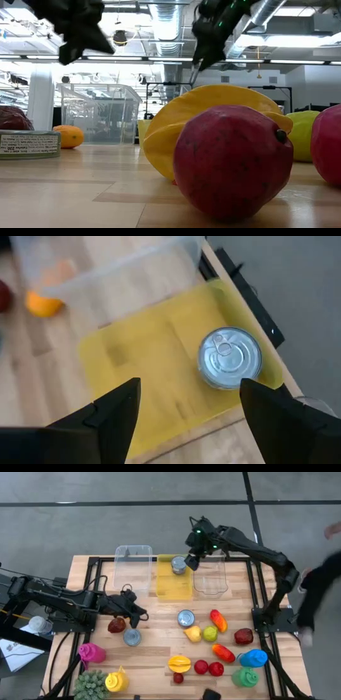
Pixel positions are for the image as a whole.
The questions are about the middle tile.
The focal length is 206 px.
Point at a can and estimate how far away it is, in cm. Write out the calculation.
Location: (229, 358)
Edges: (198, 357), (261, 357)
Size in the image = 261 - 198 = 63 px
Actual size ≈ 8.6 cm
Depth = focal length * actual size / size in the image = 206 * 8.6 / 63 = 28.1 cm
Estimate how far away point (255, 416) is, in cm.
8.9
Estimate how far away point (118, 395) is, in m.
0.081
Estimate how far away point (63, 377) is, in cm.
36.9
